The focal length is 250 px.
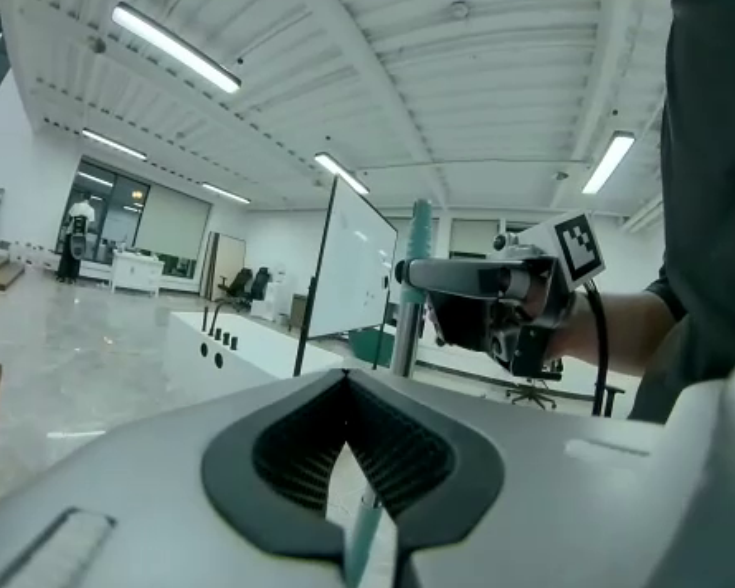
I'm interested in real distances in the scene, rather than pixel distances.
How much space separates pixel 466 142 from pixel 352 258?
212.0 centimetres

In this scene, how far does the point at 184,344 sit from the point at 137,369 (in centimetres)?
64.6

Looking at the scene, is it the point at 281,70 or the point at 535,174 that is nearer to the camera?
the point at 281,70

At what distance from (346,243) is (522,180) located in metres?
2.927

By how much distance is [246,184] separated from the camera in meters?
4.416

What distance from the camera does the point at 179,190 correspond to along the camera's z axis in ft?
13.957

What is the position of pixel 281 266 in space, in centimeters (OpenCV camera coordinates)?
(-177.9, -54.0, 494.6)

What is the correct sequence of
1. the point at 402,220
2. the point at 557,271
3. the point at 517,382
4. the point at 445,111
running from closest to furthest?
the point at 557,271 < the point at 445,111 < the point at 517,382 < the point at 402,220

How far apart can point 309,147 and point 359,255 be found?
7.851ft

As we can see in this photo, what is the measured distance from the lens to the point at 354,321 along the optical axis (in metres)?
1.713

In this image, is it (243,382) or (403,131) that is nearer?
(243,382)

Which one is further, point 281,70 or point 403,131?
point 403,131

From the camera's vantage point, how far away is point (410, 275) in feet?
0.660

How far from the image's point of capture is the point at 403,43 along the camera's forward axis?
1261mm

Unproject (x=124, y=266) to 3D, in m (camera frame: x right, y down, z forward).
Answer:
(-4.566, -0.326, 3.459)

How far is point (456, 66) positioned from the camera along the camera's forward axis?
1408mm

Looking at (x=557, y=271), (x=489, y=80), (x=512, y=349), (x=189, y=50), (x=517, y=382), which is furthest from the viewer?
(x=517, y=382)

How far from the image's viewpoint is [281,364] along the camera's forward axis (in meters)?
1.540

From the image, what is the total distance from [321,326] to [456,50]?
2123mm

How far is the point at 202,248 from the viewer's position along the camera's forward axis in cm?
493.5

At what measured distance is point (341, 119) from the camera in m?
2.335

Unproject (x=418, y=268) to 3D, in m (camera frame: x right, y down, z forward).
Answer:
(0.041, -0.020, 0.199)

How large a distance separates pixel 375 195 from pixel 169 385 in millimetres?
4123
